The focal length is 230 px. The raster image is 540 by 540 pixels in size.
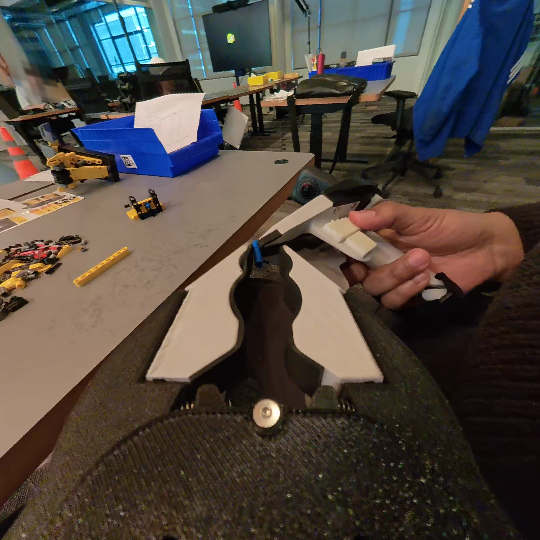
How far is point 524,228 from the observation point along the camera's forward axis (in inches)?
6.78

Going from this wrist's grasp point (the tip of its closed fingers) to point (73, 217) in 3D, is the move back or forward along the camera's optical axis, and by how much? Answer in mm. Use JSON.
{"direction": "forward", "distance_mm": 263}

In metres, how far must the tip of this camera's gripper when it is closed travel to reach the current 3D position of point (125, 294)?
0.191

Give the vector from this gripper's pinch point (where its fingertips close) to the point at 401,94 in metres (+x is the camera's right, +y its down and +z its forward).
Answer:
(0.879, -1.157, 1.361)

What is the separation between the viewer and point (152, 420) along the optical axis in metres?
0.054

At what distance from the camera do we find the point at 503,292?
0.127m

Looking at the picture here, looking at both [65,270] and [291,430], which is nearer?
[291,430]

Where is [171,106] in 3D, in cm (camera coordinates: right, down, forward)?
(-28.4, -47.0, 65.0)

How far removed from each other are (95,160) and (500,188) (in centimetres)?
266.9

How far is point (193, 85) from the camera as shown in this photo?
6.430 ft

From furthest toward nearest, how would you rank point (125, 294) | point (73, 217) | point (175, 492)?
point (73, 217)
point (125, 294)
point (175, 492)

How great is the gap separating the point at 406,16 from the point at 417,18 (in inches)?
8.63

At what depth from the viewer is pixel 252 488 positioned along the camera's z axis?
0.136 ft

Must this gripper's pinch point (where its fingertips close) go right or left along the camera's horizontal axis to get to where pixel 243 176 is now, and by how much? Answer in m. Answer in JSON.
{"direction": "left", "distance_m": 0.059}

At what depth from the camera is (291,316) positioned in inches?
9.11

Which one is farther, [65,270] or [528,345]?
[65,270]

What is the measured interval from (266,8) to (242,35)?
25.76 inches

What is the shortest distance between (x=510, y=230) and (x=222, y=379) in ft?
0.770

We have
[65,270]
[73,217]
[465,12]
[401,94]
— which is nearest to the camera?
[65,270]

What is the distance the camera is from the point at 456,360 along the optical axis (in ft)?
0.481

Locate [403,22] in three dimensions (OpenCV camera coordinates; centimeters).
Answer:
(282.2, -522.5, 478.0)

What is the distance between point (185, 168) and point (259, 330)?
0.483 metres

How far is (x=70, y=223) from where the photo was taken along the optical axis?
1.305 ft

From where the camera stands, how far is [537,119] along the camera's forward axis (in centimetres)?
312.2

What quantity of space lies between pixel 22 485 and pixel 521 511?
301 millimetres

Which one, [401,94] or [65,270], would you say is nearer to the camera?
[65,270]

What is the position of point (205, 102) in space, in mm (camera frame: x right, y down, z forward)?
(-691, -1799, 2438)
